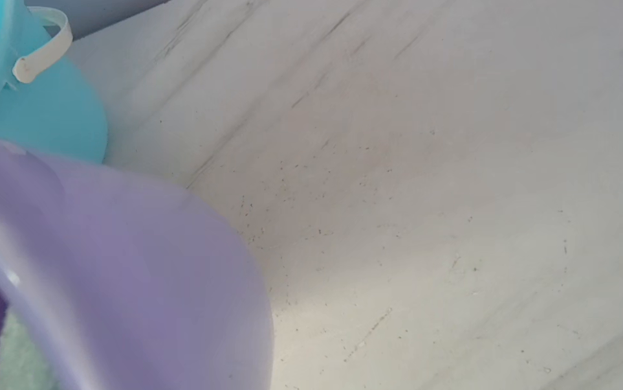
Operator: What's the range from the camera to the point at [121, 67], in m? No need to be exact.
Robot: 0.50 metres
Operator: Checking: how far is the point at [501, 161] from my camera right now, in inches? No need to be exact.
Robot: 16 inches
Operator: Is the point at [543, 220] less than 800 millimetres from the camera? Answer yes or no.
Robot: yes
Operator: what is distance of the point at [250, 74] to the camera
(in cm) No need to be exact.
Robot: 47 centimetres
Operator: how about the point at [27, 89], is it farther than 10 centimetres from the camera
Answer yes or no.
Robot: yes
